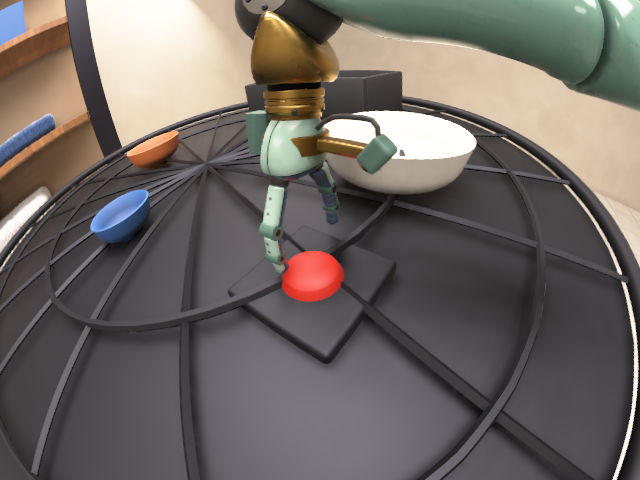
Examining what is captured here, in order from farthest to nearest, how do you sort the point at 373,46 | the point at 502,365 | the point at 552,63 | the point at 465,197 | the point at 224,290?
the point at 373,46 > the point at 465,197 > the point at 224,290 > the point at 502,365 > the point at 552,63

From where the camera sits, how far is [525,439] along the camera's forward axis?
0.083 m

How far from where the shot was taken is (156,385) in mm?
145

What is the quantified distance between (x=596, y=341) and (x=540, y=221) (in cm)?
16.7

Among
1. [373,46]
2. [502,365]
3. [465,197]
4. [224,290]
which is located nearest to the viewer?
[502,365]

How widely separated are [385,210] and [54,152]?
5.512 ft

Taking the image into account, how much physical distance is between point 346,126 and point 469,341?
0.324m

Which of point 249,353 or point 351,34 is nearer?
point 249,353

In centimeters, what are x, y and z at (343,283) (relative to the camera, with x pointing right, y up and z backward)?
(1.7, -3.2, -18.9)

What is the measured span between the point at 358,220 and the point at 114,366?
0.274m

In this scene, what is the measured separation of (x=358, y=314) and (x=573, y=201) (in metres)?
0.390

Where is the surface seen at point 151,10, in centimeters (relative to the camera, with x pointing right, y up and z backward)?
(-110.4, 150.3, -98.5)

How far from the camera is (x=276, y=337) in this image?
17.6cm

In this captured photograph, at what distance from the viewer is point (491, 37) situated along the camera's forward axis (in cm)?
7.9

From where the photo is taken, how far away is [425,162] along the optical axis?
0.727 feet

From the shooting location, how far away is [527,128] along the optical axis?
75.74 inches

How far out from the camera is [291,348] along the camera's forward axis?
168 mm

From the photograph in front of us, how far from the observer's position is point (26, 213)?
583 mm

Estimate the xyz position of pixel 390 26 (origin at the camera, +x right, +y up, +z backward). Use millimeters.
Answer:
(34, 103, -94)

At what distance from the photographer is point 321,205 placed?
30.2 cm

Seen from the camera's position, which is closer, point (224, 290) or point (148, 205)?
point (224, 290)

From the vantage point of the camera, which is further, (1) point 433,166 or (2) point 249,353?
(1) point 433,166

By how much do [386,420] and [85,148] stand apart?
68.91 inches
